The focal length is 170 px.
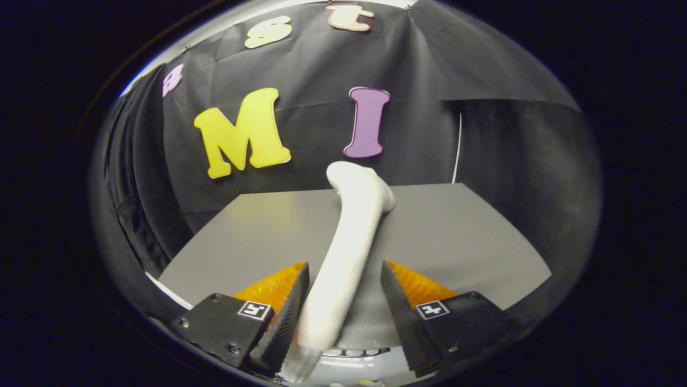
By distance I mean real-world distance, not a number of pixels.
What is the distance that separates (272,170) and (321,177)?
174 mm

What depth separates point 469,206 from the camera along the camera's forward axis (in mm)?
200

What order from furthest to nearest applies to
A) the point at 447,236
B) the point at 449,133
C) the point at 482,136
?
1. the point at 449,133
2. the point at 482,136
3. the point at 447,236

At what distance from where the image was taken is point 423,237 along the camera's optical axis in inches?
6.40

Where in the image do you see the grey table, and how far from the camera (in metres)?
[461,236], 0.151 metres

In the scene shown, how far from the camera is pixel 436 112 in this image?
45.7cm

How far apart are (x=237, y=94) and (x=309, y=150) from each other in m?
0.379

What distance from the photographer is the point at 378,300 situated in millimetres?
107

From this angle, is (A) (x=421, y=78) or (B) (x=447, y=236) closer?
(B) (x=447, y=236)

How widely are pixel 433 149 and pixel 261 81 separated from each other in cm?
66.1

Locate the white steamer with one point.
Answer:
(349, 252)

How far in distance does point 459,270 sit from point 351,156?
50.2cm

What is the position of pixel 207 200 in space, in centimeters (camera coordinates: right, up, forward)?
(-59.8, -1.8, 55.3)

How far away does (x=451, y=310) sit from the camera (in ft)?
0.179

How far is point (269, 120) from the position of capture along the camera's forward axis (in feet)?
1.510

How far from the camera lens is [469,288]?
3.59 inches

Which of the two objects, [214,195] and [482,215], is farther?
[214,195]

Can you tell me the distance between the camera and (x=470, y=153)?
1.456 feet

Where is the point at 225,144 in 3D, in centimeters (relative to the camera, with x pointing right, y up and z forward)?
(-43.1, 20.8, 46.6)
